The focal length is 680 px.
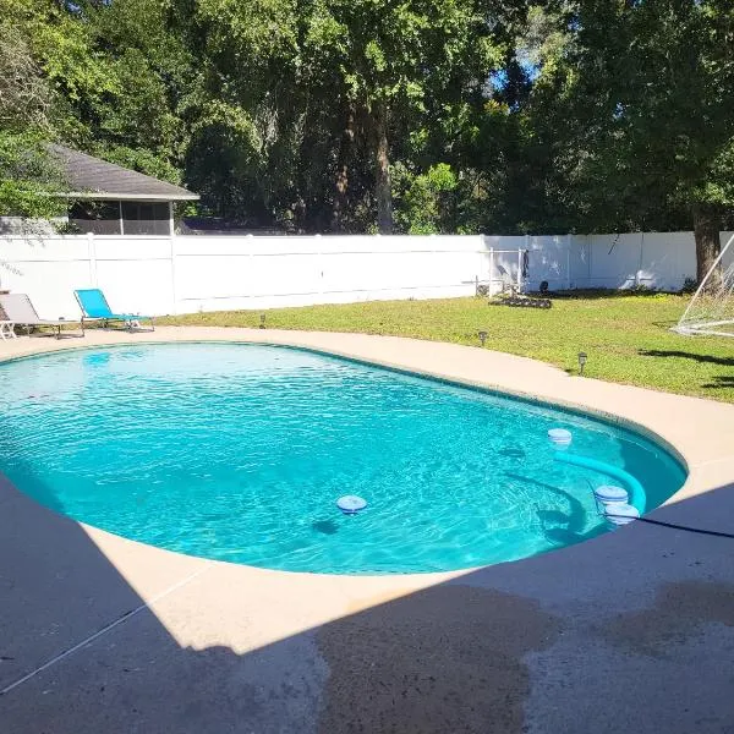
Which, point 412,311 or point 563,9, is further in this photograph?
point 563,9

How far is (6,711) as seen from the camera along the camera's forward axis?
8.73ft

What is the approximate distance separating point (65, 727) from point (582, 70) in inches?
1034

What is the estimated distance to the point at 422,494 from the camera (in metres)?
6.63

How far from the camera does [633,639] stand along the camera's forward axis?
3.21m

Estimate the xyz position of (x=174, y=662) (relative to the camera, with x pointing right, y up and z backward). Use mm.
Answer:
(-843, -1292, -2992)

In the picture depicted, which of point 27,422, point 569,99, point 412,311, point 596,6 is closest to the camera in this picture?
point 27,422

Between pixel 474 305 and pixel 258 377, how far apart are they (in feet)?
32.9

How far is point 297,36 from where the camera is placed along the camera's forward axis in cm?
2461

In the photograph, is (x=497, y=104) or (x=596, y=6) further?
(x=497, y=104)

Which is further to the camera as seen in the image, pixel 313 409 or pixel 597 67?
pixel 597 67

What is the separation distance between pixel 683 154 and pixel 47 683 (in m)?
20.1

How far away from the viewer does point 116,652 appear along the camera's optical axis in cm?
307

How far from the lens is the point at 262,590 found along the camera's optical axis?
12.3 feet

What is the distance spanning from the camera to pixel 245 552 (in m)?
5.53

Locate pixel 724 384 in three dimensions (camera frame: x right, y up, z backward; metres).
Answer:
(4.69, -0.23, -8.96)

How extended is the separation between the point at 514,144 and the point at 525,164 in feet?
3.16

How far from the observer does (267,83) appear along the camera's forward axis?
2736 cm

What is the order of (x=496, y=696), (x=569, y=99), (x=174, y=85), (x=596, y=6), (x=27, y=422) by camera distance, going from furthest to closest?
(x=174, y=85) > (x=569, y=99) > (x=596, y=6) > (x=27, y=422) > (x=496, y=696)

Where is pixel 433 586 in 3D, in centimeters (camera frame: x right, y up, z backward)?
(37, -121, -377)

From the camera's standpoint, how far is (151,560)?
13.5 feet

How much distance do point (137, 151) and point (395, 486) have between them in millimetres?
26431

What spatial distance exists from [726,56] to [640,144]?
9.85ft
